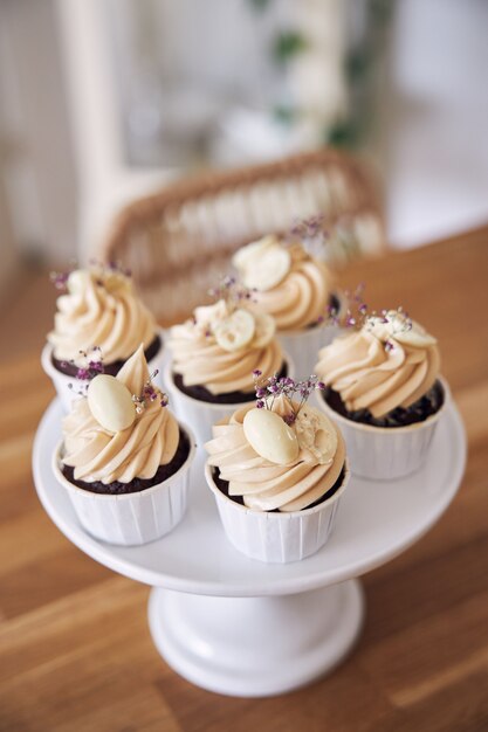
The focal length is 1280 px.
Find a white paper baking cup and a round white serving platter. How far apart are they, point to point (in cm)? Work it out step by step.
White paper baking cup: pixel (277, 526), depth ≈ 58.0 cm
Round white serving platter: pixel (258, 596), depth ≈ 58.6 cm
Difference across the image ≈ 3.4 cm
Depth difference = 58.6 - 58.0 = 0.6 cm
Distance = √(difference across the image² + depth difference²) = √(3.4² + 0.6²) = 3.5 cm
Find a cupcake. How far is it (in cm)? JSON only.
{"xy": [125, 458], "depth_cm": 59.7}
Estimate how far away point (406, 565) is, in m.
0.687
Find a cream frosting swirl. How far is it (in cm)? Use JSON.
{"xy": [273, 475], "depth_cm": 57.9}
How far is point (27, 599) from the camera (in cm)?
66.7
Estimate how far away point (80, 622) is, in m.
0.657
